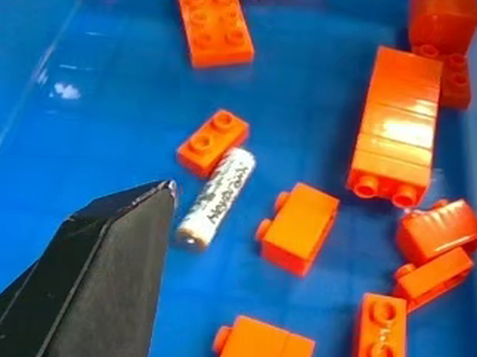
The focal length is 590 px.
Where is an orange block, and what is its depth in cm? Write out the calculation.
Pixel: (378, 356)
Endpoints: (355, 344), (405, 349)
Apparent span = √((405 - 355)² + (349 - 344)²) = 50 px
Physical span ≈ 1.6 cm
Depth = focal length × physical span / apparent span = 590 × 1.6 / 50 = 18.9 cm
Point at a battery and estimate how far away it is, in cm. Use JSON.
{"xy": [211, 207], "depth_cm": 21.8}
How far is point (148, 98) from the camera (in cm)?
26.3
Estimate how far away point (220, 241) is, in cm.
22.3
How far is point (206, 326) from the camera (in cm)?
20.2
